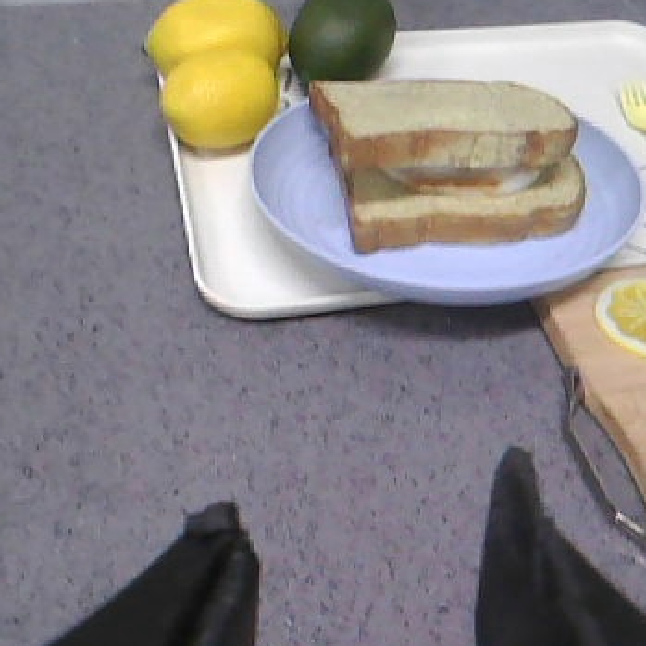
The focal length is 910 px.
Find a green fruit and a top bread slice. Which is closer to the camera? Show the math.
Green fruit: pixel (345, 24), depth ≈ 58.0 cm
Top bread slice: pixel (448, 126), depth ≈ 46.8 cm
Depths: 46.8 < 58.0
Closer: top bread slice
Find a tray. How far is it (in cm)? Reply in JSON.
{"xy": [250, 274], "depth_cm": 49.5}
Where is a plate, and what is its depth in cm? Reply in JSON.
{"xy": [297, 184], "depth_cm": 52.6}
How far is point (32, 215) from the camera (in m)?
0.519
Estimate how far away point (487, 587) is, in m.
0.126
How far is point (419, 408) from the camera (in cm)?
44.6
